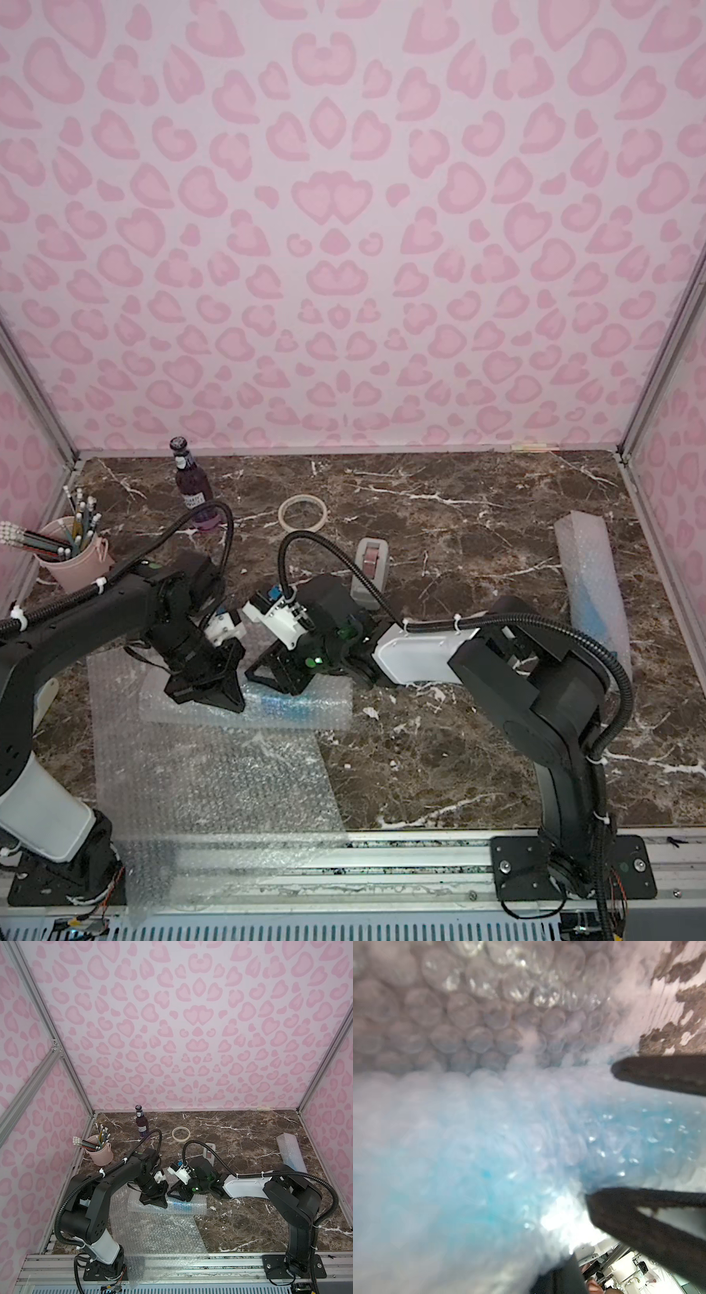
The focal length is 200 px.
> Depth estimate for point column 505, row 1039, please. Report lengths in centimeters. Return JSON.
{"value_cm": 8.0}
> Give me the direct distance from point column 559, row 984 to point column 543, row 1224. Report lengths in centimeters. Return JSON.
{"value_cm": 8.1}
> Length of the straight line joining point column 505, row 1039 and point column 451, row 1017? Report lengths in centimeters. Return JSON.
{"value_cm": 2.0}
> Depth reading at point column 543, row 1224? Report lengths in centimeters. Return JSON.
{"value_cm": 6.6}
